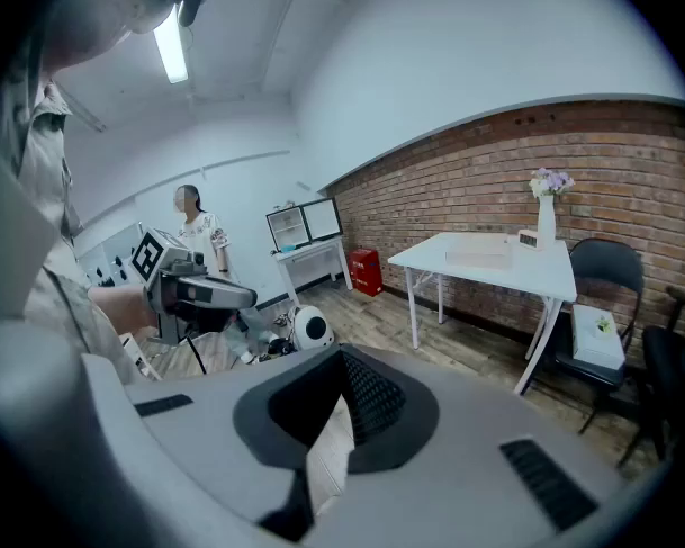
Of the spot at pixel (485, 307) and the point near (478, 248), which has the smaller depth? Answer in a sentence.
The nearer one is the point near (478, 248).
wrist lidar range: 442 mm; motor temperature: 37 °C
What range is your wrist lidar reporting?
442 mm
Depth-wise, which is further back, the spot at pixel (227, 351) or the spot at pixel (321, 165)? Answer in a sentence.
It would be the spot at pixel (321, 165).
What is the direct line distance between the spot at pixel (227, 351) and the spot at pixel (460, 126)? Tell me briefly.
About 10 feet, straight-line.
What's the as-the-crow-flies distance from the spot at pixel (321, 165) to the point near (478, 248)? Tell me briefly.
~7 feet
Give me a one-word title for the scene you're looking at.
Workspace
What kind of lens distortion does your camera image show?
Wide-angle fisheye distortion
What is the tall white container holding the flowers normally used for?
It is a vase, used for holding and displaying flowers.
